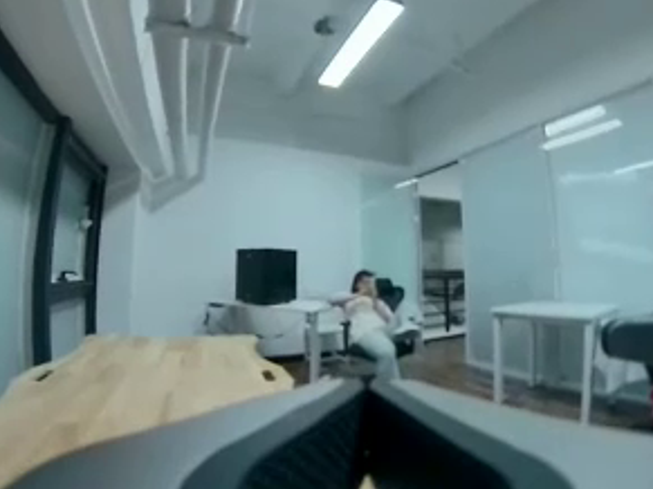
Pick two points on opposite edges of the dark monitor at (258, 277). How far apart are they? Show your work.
Real size ≈ 53.5 cm
Opposite edges: (236, 277), (295, 277)
Size in pixels = 295 - 236 = 59 px
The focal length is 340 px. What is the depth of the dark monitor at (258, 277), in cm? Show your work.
Depth = focal length · real size / size in pixels = 340 · 53.5 / 59 = 308.3 cm
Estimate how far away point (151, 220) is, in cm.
327.6
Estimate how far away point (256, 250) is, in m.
2.927
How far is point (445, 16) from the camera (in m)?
3.076
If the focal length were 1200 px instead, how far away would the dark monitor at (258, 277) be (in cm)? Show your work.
Depth = focal length · real size / size in pixels = 1200 · 53.5 / 59 = 1088.1 cm
